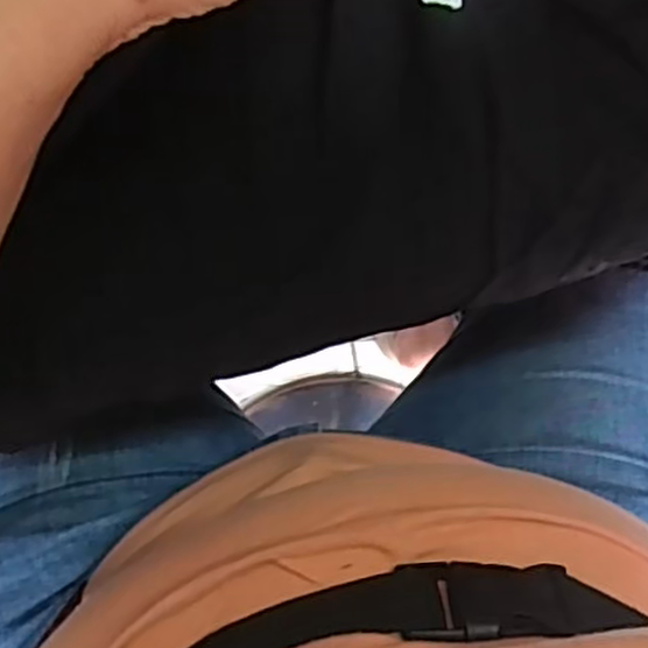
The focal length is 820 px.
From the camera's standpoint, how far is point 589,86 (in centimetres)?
25.2

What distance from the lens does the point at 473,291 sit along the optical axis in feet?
0.946

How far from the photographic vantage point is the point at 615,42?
24.7cm

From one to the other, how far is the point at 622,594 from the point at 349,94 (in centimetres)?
18.5

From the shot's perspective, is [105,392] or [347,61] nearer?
[347,61]

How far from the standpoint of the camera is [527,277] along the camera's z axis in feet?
0.938

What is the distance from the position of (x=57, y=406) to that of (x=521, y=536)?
16.5cm

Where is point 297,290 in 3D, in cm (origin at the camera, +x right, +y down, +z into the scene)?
(-0.9, -1.1, 28.1)

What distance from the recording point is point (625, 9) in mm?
246

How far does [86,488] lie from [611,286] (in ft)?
1.002

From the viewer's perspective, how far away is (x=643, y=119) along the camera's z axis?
0.849 feet

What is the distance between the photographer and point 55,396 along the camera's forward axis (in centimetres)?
28.7

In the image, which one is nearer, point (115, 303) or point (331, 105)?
point (331, 105)

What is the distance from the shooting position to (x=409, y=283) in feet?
0.934

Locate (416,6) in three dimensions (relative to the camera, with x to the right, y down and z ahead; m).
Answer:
(0.027, -0.090, 0.234)

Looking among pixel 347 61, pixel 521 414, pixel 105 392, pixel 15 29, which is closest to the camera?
pixel 15 29

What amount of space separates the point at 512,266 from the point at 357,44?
0.092 m

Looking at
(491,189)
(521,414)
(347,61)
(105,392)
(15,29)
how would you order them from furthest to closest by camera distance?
(521,414)
(105,392)
(491,189)
(347,61)
(15,29)

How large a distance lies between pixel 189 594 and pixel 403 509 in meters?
0.074

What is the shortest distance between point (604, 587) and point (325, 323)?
0.427 feet

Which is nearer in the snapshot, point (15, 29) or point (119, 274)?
point (15, 29)

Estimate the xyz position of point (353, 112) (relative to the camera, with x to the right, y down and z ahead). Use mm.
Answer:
(9, -64, 248)

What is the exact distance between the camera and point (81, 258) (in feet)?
0.878
